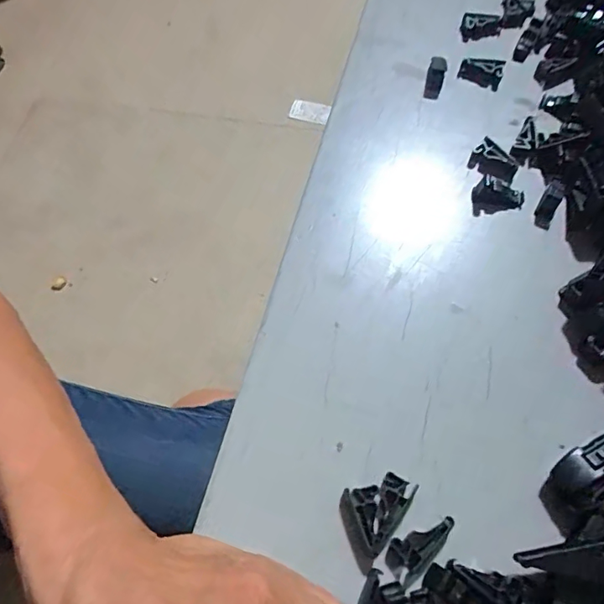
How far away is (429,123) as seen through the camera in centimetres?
34.3

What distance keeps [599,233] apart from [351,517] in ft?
0.686

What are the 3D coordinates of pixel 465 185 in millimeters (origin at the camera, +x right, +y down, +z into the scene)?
(104, -74, 308)

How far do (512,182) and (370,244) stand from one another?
10.0cm

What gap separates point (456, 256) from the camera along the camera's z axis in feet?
0.951

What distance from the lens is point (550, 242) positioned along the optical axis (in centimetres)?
28.9

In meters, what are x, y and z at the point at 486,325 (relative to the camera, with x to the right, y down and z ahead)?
(0.103, 0.013, 0.269)

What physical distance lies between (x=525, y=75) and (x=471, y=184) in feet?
0.384

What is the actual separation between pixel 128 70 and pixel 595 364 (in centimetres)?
168.9

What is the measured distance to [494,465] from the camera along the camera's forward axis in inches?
9.74

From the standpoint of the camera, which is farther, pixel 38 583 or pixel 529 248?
pixel 529 248

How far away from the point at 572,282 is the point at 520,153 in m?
0.099

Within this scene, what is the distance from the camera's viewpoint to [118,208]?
101.6cm

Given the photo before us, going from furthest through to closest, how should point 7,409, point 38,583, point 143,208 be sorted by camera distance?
point 143,208, point 7,409, point 38,583

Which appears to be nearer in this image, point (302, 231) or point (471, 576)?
point (471, 576)

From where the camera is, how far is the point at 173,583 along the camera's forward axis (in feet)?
0.564

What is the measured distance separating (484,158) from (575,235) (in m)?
0.075

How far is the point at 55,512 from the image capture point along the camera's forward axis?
0.204 meters

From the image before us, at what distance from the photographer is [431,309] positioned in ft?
0.896

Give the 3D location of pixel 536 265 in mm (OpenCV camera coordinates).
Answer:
(138, -21, 283)

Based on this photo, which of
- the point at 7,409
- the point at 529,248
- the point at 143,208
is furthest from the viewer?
the point at 143,208

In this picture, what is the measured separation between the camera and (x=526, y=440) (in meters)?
0.245

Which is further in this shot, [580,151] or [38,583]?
[580,151]
